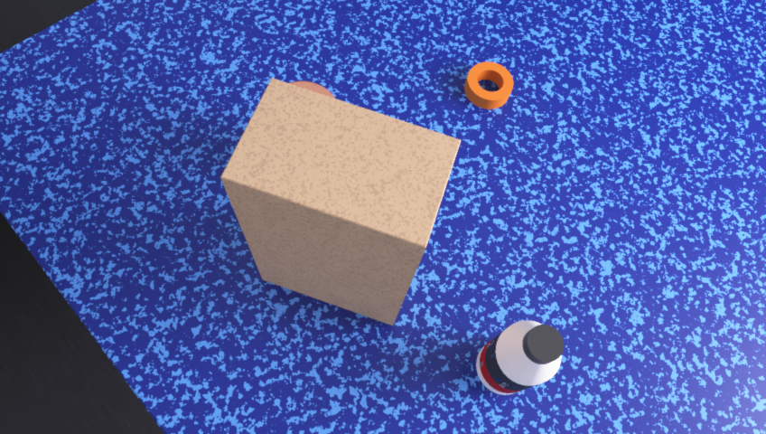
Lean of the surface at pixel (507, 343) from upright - 29 degrees
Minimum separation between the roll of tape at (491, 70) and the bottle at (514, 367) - 280 millimetres
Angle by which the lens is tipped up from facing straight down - 23 degrees
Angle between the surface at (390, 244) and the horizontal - 90 degrees
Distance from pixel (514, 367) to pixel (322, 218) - 220 millimetres
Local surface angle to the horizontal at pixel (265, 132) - 0 degrees
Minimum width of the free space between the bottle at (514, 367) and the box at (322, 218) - 91 millimetres
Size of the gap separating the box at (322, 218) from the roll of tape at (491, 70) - 205 millimetres
